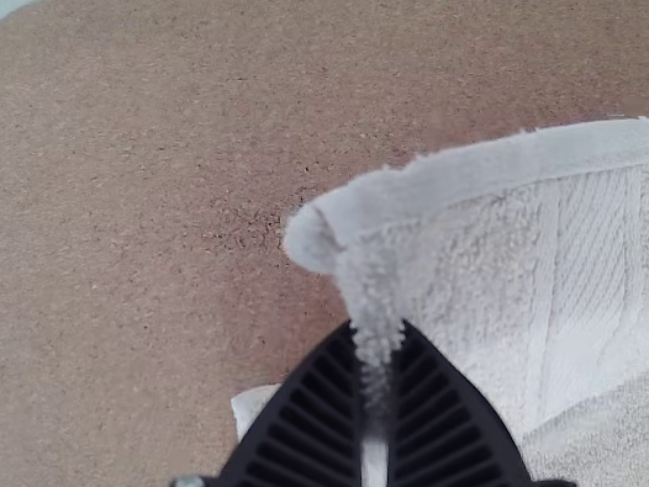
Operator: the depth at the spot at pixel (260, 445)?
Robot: 8.1 cm.
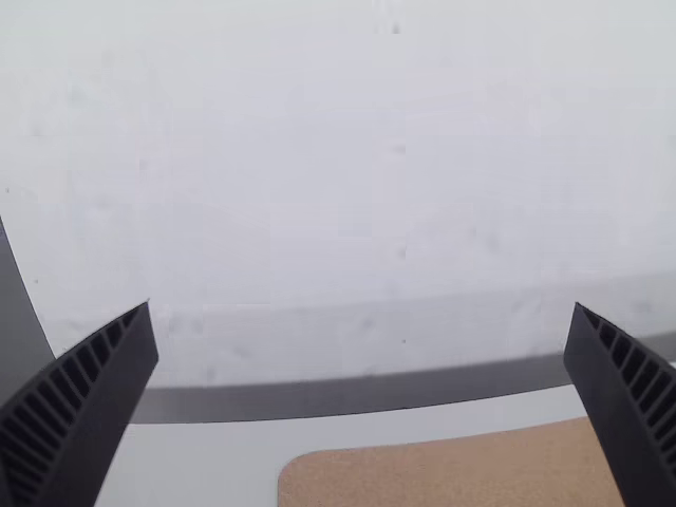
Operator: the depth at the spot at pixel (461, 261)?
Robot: 79.6 cm.
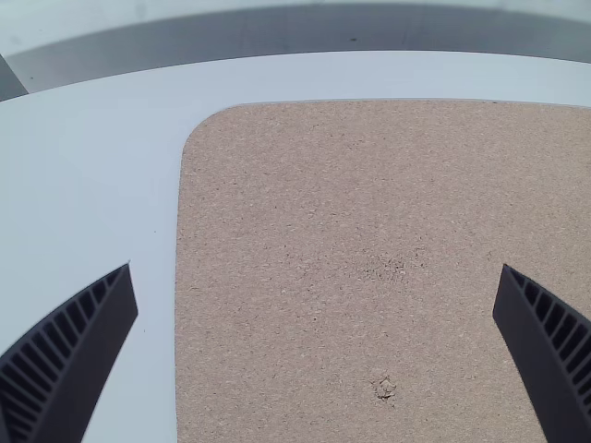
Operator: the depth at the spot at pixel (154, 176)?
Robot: 32.0 cm.
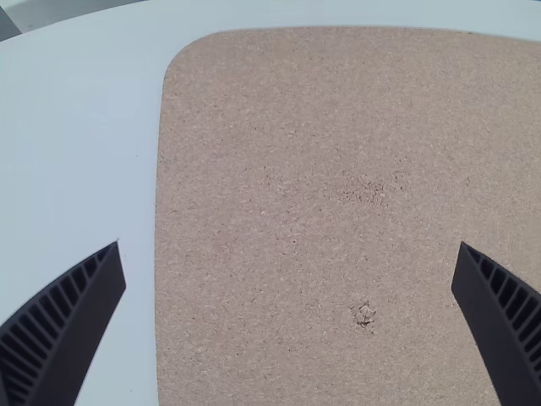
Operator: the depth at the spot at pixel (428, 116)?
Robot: 28.0 cm.
